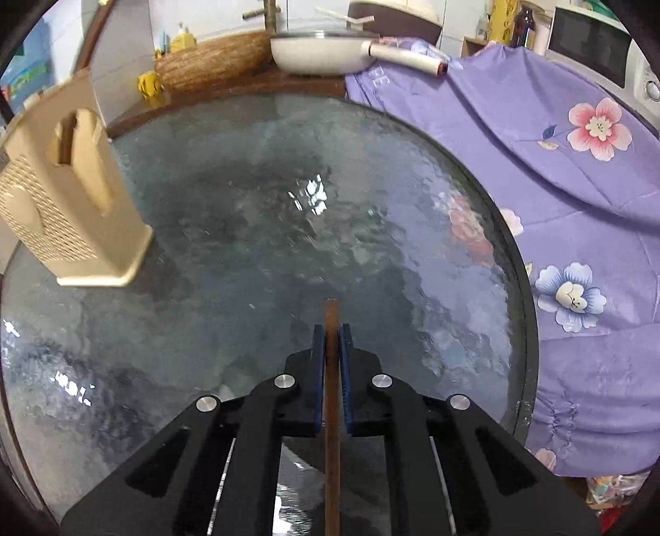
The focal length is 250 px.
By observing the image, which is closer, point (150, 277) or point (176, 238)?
point (150, 277)

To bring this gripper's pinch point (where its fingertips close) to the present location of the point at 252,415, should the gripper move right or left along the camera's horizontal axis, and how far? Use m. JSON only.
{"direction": "left", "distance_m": 0.022}

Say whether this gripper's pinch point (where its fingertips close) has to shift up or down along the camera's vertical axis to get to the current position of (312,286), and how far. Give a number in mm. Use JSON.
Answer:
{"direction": "up", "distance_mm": 24}

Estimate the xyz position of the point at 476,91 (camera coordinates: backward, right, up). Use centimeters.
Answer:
(-38.8, 32.1, 38.2)

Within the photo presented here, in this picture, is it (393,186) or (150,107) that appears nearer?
(393,186)

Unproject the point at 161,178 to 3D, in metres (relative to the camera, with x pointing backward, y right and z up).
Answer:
(-0.242, -0.202, 0.105)

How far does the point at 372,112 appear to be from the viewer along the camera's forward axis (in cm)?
34.2

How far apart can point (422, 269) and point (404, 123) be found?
25.8 centimetres

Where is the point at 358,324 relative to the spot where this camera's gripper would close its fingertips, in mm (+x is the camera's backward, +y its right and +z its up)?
(-14, 15, 2)

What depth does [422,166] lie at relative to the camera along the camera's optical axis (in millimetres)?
245

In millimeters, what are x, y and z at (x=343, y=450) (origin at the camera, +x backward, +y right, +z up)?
(-101, 7, -92)

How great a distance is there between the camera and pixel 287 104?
1.220ft

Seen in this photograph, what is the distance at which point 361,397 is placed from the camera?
7.2 cm

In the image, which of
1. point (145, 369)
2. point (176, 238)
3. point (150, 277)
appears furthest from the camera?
point (176, 238)

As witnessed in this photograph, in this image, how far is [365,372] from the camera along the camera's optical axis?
83mm

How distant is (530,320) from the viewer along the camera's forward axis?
0.453 ft

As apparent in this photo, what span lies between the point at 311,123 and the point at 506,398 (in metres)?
0.366

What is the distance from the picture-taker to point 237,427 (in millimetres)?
60

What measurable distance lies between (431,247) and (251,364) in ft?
0.482

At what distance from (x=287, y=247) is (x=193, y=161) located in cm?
19.8

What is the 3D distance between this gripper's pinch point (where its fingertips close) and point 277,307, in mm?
40

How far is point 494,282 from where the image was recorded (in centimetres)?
16.0

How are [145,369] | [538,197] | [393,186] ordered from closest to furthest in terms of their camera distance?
[145,369] < [393,186] < [538,197]

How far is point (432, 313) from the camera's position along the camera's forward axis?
14.7 cm

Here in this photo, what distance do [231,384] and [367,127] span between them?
0.329 metres

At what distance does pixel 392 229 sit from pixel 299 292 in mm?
86
